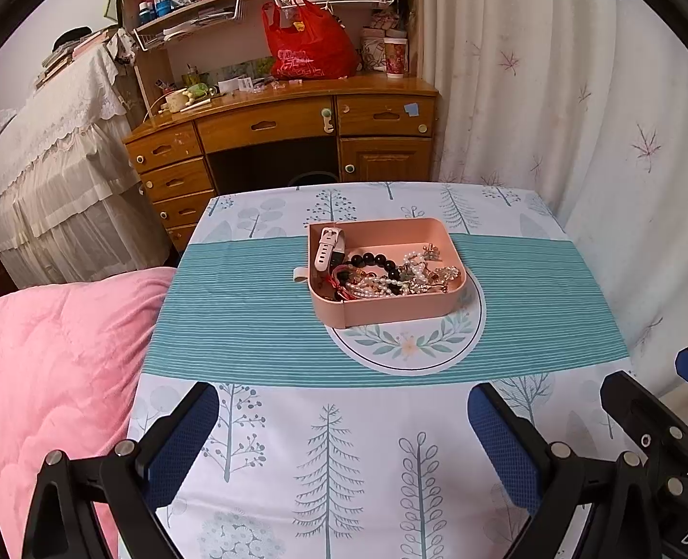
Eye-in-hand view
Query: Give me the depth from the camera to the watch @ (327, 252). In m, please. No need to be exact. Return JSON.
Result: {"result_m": 0.34}
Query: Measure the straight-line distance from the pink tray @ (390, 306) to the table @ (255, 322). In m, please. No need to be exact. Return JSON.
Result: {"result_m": 0.16}
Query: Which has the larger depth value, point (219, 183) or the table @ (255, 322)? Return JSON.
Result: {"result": "point (219, 183)"}
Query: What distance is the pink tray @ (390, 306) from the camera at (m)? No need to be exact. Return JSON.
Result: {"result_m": 0.31}
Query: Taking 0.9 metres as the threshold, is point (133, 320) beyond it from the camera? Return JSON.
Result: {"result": false}
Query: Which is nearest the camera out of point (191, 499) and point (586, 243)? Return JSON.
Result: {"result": "point (191, 499)"}
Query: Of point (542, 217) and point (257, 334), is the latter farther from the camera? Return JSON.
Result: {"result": false}
